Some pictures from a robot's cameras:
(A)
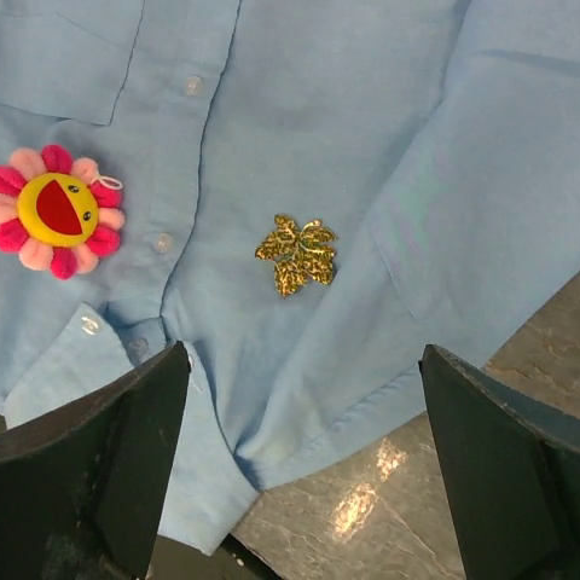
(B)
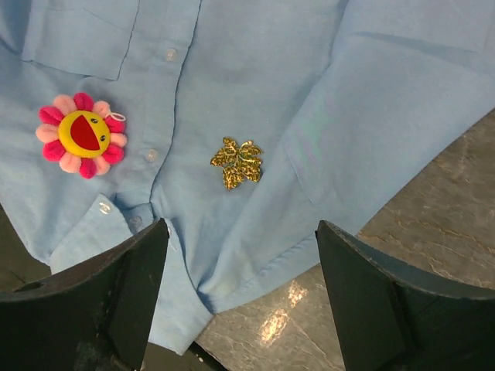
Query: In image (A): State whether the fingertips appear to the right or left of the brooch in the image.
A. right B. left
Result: A. right
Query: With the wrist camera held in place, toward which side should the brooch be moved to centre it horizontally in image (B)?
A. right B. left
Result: A. right
